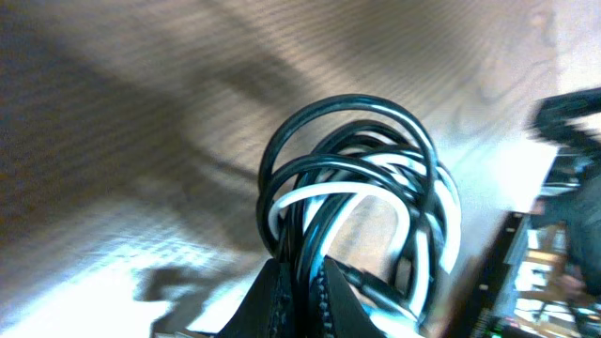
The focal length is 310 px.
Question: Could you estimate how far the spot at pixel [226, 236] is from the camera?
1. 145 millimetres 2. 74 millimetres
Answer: 1

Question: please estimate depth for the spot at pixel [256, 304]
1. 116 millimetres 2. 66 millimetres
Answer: 2

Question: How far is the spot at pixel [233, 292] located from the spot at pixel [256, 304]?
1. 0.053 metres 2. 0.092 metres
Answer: 2

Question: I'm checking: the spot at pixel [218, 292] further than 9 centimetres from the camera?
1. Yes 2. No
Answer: 1

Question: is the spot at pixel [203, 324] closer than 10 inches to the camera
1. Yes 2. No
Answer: 1

